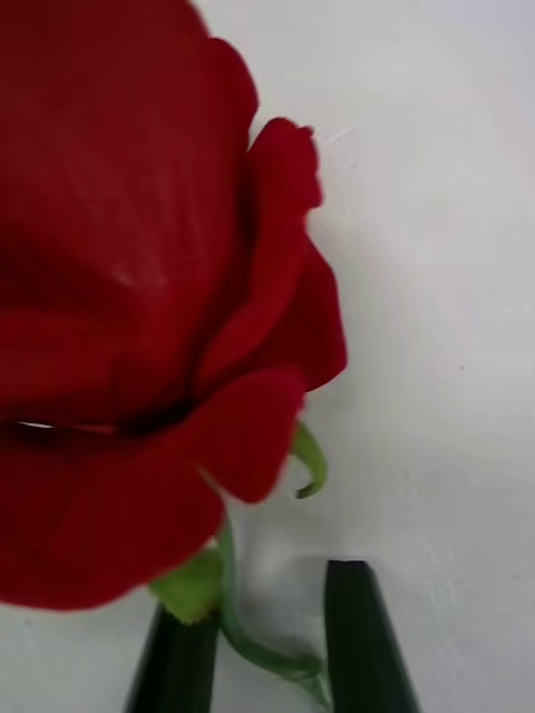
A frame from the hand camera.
Find the distance between the stem seen at (251, 652) and the spot at (405, 105). I need it in meters. Digits only.
=> 0.131
what depth is the spot at (437, 412) at
I need it in meters. Digits only.
=> 0.102
How much distance separates the camera from the spot at (502, 338) (meters)? Digits only.
=> 0.101
Can you tell if the stem seen at (251, 652) is more than 0.07 meters away from the camera?
=> Yep.
The spot at (405, 105) is how far from the camera (meters)? Digits only.
=> 0.098
Compute the depth of the spot at (395, 107) in camera coordinates. I need it in meters. Digits only.
=> 0.098
how far away is the spot at (395, 107) from the spot at (473, 482)
I need it in meters. Digits only.
=> 0.089
